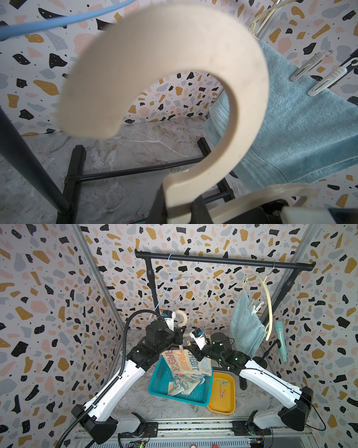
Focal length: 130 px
the spot at (x=292, y=39) observed depth: 53cm
depth at the spot at (x=58, y=70): 36cm
camera range to the spot at (x=90, y=149): 49cm
relative depth the spot at (x=166, y=155) wrt the spot at (x=280, y=165): 28cm
distance from camera to the spot at (x=291, y=107): 28cm
sensor-to-spot at (x=42, y=47) distance: 31cm
3D distance between the spot at (x=166, y=155) and the spot at (x=280, y=165): 42cm
